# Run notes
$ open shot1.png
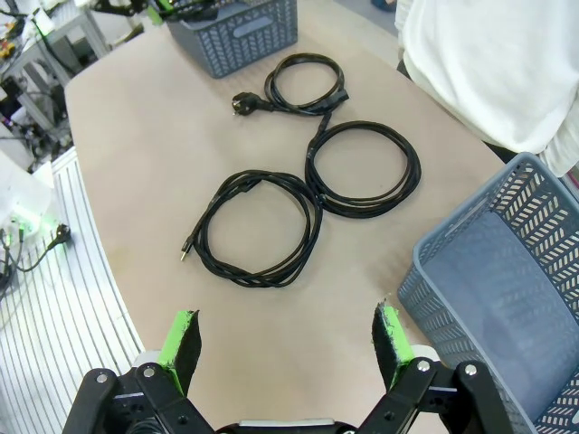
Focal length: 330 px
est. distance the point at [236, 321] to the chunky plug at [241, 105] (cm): 33.6
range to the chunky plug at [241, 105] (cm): 50.8
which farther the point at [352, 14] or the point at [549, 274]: point at [352, 14]
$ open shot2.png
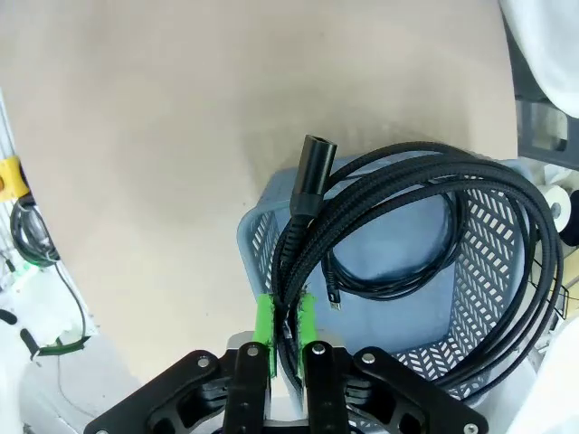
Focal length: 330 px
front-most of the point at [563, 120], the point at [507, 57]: point at [507, 57]
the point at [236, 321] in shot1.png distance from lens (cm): 39.0
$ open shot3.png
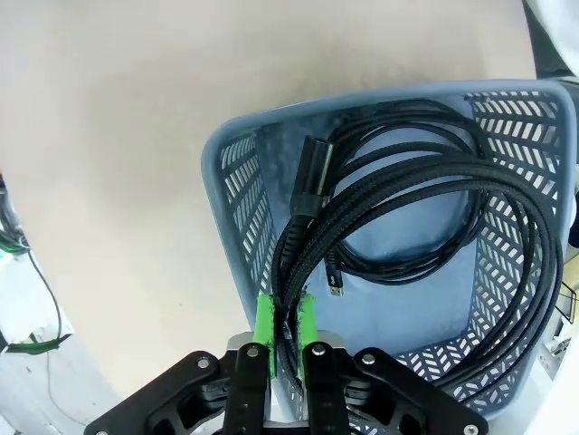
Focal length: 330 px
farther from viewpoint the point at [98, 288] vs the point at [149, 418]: point at [98, 288]
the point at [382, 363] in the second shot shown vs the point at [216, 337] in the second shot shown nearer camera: point at [382, 363] in the second shot shown
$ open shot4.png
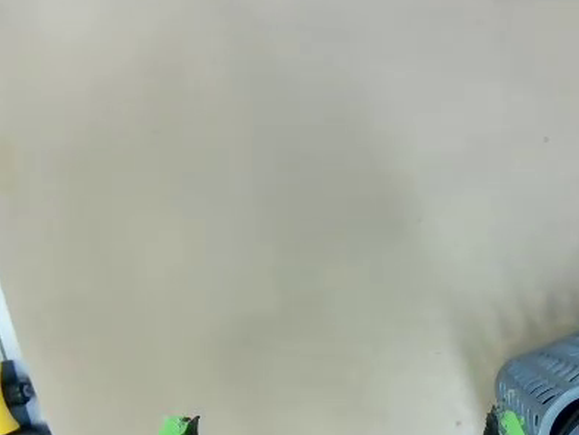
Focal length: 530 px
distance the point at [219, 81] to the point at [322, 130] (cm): 7.7
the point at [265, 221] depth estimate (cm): 33.2
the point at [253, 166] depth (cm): 33.6
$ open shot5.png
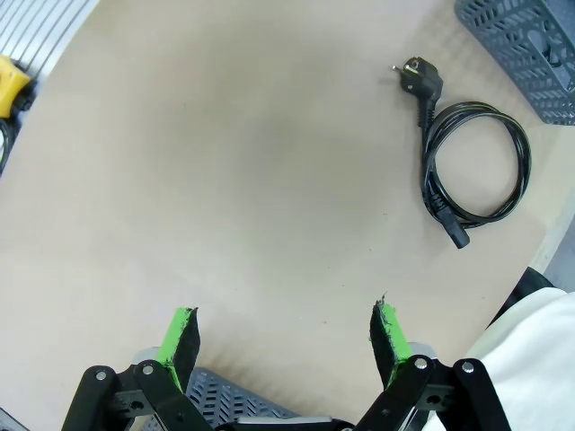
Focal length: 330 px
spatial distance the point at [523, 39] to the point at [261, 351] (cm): 43.2
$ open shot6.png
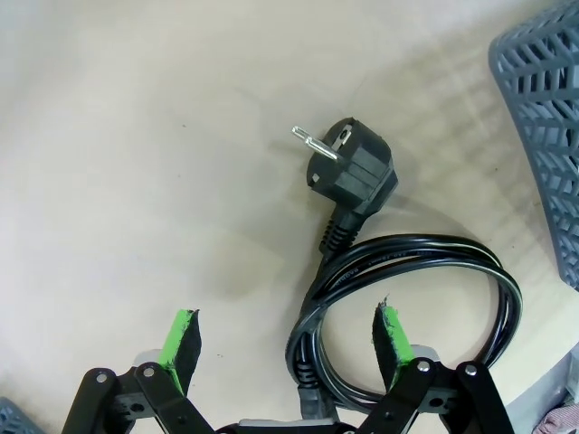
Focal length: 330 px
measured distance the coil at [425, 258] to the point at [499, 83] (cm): 11.7
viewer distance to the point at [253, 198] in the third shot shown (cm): 22.6
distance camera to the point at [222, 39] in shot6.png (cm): 14.6
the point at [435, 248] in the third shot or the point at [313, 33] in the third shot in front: point at [313, 33] in the third shot
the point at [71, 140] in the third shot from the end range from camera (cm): 35.9
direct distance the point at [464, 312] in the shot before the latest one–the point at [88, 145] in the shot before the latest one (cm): 45.8
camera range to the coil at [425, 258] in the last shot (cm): 15.9
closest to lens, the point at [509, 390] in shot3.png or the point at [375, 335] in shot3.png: point at [509, 390] in shot3.png
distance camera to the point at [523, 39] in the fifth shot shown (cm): 22.9
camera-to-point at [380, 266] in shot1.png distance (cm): 40.1
